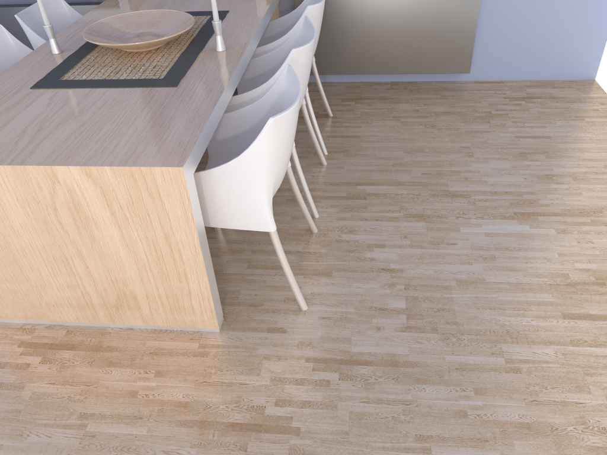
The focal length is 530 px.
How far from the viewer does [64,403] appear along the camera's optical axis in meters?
1.75

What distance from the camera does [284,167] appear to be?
1824 mm

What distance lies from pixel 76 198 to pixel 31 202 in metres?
0.16

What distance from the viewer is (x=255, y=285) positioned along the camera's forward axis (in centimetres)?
215

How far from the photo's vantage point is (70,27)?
8.78 feet

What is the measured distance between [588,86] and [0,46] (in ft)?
11.4

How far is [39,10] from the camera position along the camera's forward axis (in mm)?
2904

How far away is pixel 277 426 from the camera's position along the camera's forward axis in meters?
1.64

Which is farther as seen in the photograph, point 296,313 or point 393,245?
point 393,245

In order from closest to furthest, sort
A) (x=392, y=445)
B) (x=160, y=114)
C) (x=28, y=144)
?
(x=392, y=445) < (x=28, y=144) < (x=160, y=114)

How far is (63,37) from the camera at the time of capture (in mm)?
2557

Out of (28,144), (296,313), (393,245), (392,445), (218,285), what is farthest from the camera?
(393,245)

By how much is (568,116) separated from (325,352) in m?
2.29

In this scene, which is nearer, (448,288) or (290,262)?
(448,288)

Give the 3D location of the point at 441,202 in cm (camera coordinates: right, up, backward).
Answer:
(67, 12, -254)

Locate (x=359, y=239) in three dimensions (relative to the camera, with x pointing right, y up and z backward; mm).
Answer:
(250, -54, -2349)

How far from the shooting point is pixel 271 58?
2520mm

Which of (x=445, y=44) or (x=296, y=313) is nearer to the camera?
(x=296, y=313)

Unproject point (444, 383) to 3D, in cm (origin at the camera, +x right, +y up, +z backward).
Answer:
(47, -51, -174)

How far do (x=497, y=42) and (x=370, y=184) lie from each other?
1.58 meters

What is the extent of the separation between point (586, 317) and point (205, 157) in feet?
6.73

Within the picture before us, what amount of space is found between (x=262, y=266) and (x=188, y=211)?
68cm

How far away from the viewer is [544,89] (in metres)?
3.48
